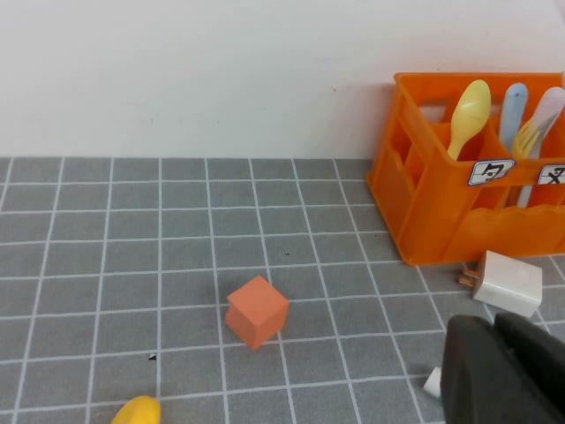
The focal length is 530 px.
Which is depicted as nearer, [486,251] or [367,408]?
[367,408]

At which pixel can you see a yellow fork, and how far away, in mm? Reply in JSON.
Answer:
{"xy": [529, 136], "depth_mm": 489}

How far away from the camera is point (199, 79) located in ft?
1.792

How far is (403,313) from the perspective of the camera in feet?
1.631

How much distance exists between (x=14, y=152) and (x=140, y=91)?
0.160 metres

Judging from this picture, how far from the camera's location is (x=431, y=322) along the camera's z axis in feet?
1.620

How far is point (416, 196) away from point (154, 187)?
0.274 meters

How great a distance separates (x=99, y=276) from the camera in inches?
19.13

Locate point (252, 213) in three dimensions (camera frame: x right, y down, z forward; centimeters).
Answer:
(-2.8, -0.6, 56.7)

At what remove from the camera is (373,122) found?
61.5 centimetres

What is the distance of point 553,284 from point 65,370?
0.467 meters

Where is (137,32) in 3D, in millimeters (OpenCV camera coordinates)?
(-133, -175, 503)

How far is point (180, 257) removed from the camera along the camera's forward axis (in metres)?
0.512

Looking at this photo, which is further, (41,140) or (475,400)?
(41,140)

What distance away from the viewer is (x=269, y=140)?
0.615 meters

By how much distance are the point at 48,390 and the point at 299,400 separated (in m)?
0.192

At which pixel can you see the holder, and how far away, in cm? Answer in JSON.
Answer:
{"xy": [424, 222], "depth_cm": 49.3}

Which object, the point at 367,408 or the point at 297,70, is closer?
the point at 367,408

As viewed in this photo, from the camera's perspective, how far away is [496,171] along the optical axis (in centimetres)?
44.5
